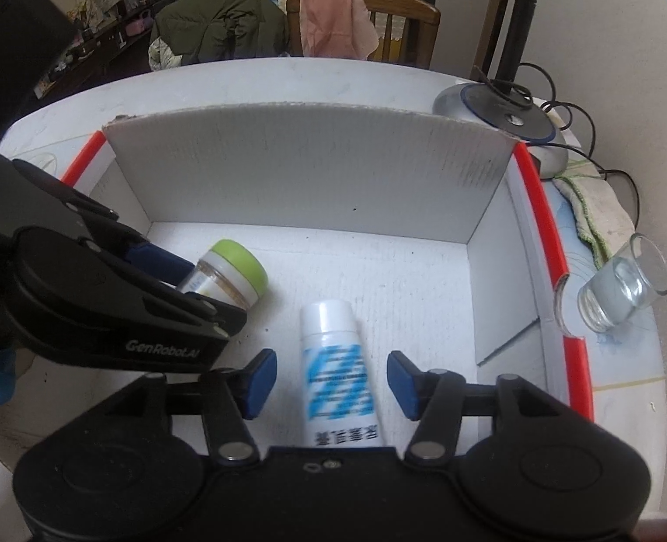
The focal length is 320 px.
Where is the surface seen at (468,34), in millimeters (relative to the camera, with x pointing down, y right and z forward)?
(-1391, 788, 1417)

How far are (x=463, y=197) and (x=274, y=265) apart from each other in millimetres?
148

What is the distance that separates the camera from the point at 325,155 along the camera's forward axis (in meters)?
0.201

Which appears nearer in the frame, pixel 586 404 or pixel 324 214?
pixel 586 404

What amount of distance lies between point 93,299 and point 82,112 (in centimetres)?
62.0

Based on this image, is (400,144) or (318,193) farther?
(318,193)

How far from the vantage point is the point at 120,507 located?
0.033 meters

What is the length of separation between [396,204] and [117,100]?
0.525 meters

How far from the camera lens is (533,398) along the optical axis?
7.3 cm

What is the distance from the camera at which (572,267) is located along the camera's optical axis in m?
0.250

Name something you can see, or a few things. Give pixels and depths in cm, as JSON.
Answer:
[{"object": "jar", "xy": [233, 278], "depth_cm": 18.4}, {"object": "white-and-blue tube", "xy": [338, 372], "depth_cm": 16.8}, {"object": "crumpled cloth", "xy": [589, 206], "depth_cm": 27.1}]

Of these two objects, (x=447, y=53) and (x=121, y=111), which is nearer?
(x=121, y=111)

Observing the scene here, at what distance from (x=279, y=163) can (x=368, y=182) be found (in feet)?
0.202

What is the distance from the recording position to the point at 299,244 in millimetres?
256

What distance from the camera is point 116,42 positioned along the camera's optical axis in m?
2.166

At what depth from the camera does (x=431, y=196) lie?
21.8 centimetres

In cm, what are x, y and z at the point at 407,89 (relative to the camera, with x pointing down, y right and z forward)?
(-25.1, 10.2, 39.5)

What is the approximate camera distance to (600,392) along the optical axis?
18.9cm
